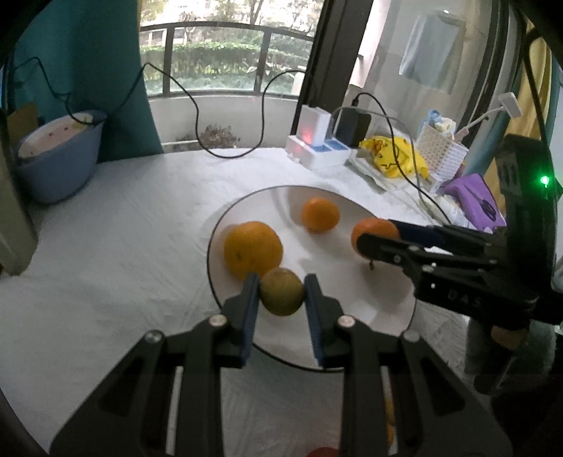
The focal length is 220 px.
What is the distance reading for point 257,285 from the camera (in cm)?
10.9

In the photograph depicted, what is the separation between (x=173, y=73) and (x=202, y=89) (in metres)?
0.302

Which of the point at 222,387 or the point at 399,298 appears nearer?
the point at 222,387

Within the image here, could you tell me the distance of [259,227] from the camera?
0.147 metres

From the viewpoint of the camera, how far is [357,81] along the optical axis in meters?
1.679

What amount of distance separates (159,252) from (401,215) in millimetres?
303

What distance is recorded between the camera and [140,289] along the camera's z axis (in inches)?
5.37

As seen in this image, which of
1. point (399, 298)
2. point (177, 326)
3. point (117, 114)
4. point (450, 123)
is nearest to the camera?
point (177, 326)

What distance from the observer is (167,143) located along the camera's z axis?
150.2 cm

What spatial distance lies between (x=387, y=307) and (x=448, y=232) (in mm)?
85

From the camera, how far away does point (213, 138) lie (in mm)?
1514

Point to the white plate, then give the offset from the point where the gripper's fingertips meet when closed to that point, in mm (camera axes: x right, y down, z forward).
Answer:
(387, 316), offset (89, 39, 19)

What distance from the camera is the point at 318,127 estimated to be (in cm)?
29.3

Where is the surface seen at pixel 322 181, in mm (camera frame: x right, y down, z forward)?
(61, -63, 295)

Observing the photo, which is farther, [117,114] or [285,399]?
[117,114]

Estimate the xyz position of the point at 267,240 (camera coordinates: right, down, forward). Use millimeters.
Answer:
(-8, 10, 145)

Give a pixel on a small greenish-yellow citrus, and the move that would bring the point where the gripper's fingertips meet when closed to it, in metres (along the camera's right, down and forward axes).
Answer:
(281, 291), offset (0.002, -0.002, -0.025)

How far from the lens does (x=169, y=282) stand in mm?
148

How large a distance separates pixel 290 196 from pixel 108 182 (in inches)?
9.08
